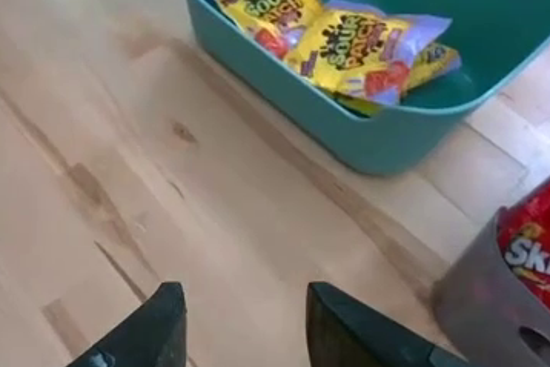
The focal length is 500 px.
Is the yellow packet at (272, 6) at a distance of less than 500 millimetres from the tips of the gripper fingers?
a: Yes b: No
a
